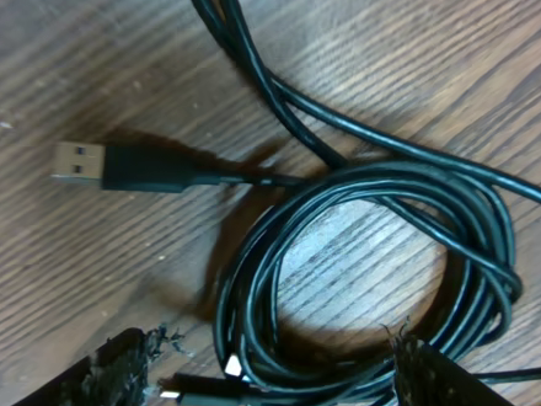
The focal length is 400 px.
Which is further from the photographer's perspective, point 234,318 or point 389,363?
point 389,363

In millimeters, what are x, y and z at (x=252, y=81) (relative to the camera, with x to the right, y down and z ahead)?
(-6, -39, 128)

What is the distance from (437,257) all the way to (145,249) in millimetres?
118

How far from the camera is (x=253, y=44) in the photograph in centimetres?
12.4

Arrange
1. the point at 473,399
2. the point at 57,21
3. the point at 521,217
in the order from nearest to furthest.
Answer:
the point at 473,399 → the point at 57,21 → the point at 521,217

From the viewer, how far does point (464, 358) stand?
0.637ft

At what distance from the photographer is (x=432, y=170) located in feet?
0.46

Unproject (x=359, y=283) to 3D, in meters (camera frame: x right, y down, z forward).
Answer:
(0.037, 0.034, 0.166)

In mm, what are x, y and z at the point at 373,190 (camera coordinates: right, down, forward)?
(36, -5, 141)

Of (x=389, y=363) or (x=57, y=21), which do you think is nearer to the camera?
(x=57, y=21)

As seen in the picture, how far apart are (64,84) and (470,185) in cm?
14.2

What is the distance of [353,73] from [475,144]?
5.6 cm

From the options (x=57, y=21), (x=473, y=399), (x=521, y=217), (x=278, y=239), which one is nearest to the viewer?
(x=473, y=399)

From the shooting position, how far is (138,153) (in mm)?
125

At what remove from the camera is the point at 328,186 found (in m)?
0.14

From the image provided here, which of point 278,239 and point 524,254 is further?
point 524,254

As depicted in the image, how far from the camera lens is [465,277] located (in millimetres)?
164

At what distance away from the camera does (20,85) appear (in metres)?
0.12

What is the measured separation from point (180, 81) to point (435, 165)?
0.303 ft

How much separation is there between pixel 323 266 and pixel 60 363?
112 mm

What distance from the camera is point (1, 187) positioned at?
12.9 cm

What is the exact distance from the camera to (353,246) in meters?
0.16

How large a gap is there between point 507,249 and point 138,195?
146mm
